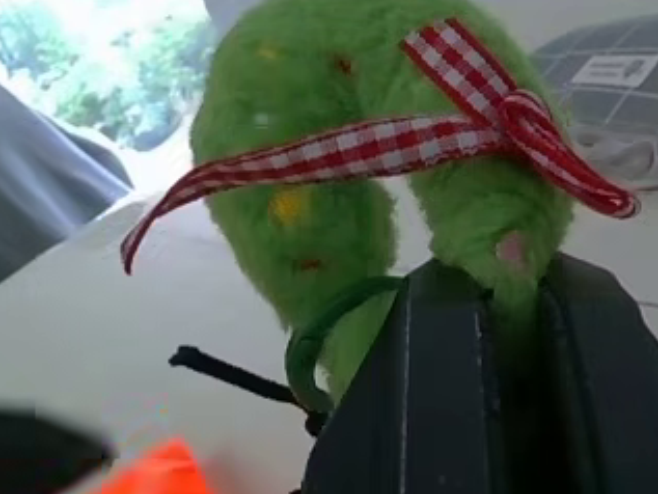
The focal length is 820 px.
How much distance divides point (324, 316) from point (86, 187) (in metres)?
1.24

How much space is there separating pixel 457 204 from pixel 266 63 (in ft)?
0.10

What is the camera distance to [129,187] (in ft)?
4.48

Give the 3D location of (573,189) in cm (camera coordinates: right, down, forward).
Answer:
(2.5, -0.6, 8.0)

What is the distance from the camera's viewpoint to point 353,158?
9.3 centimetres

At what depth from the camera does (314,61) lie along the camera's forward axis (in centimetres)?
10.0

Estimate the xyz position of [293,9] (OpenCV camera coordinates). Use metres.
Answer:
(-0.004, -0.029, 0.102)

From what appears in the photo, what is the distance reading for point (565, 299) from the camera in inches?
3.11

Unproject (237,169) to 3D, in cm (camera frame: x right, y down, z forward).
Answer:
(-1.1, -1.0, 10.4)

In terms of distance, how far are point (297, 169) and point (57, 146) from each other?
125.6 centimetres

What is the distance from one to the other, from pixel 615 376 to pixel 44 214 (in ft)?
3.95

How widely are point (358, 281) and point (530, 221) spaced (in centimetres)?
2.6

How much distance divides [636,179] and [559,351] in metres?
0.33

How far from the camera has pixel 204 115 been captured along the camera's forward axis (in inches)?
4.37

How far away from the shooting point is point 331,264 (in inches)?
4.02

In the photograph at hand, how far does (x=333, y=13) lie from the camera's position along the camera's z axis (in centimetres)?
9.9

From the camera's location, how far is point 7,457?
171mm

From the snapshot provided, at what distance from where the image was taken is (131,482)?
1.056 feet
